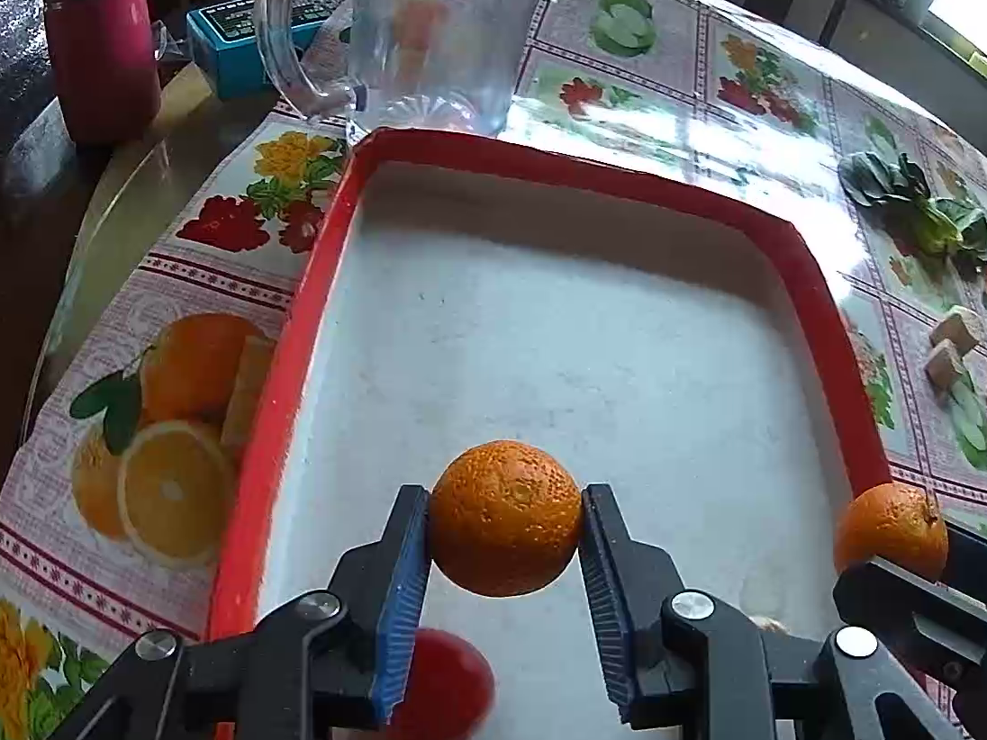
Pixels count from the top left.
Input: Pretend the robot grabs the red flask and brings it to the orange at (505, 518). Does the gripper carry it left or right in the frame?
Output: Right
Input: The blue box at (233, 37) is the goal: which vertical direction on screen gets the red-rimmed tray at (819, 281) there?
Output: Up
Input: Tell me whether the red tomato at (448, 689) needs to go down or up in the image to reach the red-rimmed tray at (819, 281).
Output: Up
